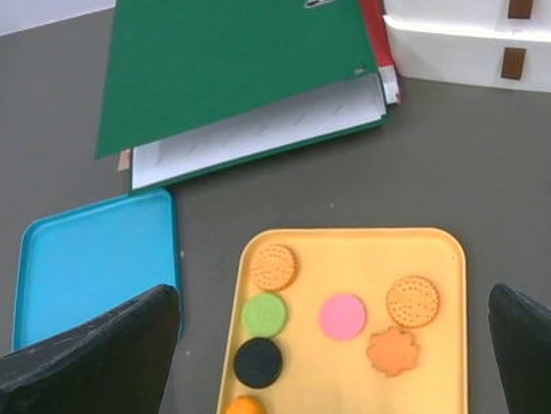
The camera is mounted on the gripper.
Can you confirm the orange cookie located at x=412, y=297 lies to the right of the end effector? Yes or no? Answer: yes
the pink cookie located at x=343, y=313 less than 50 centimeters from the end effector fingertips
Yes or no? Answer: yes
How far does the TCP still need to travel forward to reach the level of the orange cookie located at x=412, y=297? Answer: 17.7 centimeters
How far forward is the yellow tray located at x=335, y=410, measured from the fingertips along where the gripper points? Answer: 9.1 centimeters
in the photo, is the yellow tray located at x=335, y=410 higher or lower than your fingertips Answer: lower
